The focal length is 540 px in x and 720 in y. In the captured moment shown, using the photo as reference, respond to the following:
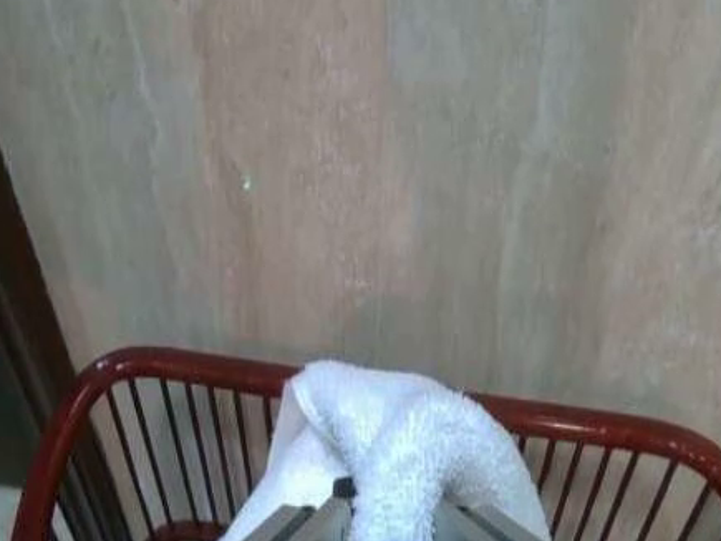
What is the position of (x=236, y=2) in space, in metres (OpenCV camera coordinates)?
(-0.063, -0.100, 0.274)

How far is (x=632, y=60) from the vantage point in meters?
0.26

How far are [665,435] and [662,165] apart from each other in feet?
0.38

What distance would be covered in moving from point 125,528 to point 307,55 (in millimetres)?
415

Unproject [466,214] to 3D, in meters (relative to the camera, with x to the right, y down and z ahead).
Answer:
(0.058, -0.023, 0.302)

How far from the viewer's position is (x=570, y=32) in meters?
0.26

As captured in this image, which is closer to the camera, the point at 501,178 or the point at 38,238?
the point at 501,178

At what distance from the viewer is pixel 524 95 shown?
0.890ft

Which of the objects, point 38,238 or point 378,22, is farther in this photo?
point 38,238

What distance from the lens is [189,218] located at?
332mm

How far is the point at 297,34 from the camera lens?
276 mm

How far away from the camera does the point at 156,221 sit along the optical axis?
33.7 cm

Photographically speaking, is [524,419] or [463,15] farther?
[524,419]

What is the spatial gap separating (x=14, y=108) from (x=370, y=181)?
21.7cm

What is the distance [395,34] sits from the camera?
268 mm

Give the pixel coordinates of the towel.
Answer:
[398,437]

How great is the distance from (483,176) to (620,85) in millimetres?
71

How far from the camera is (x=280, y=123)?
29.7 cm
